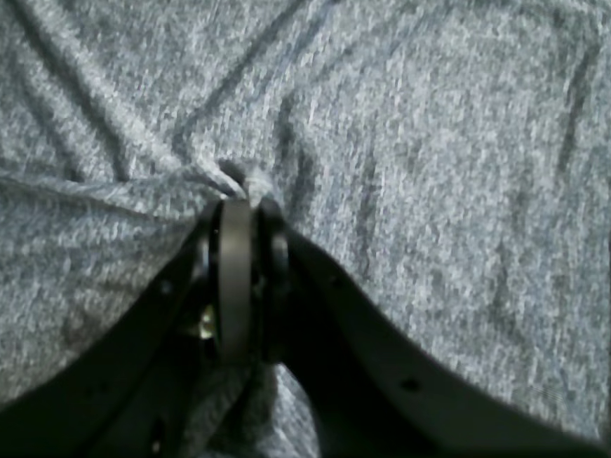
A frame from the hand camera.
Q: Please compute the straight-line distance between the T-shirt at [431, 158] and the surface at [142, 171]. Answer in m. Answer in JSON.
A: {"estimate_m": 0.123}
Q: Tell me the distance from the camera to the surface at [13, 255]. Answer in m. Answer in JSON.
A: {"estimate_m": 0.145}
Q: What depth does the camera see the surface at [300, 118] at? Answer in m. Answer in JSON.
A: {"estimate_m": 0.169}
